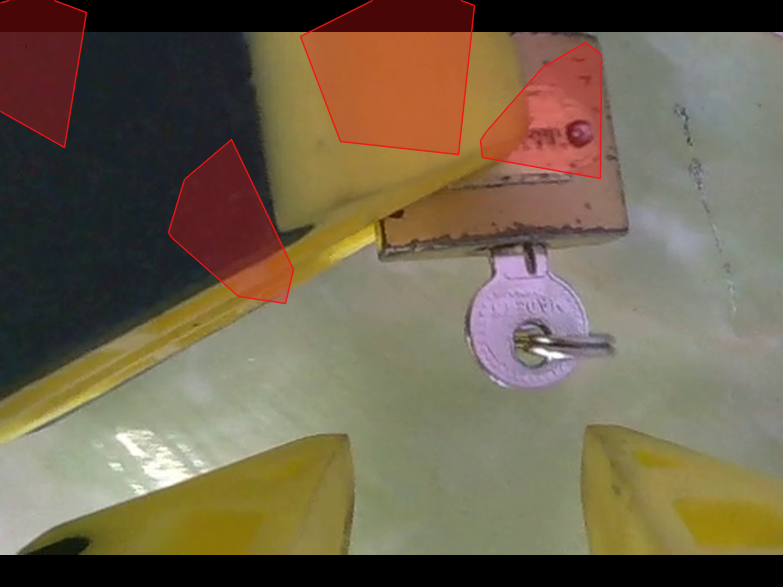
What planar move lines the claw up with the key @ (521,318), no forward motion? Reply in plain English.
Needs 0.006 meters right and 0.028 meters up to point at the key @ (521,318).

